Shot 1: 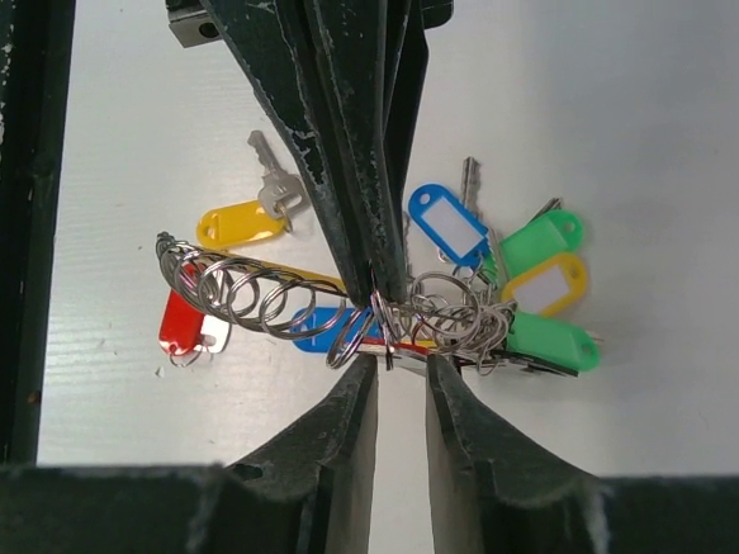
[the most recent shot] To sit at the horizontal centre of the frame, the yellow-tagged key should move left.
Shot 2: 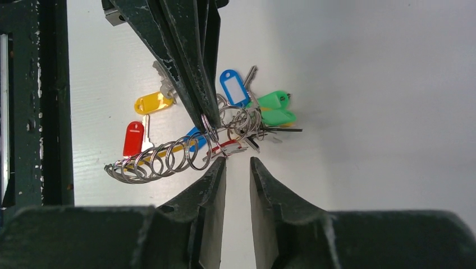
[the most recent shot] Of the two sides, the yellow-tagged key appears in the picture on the left.
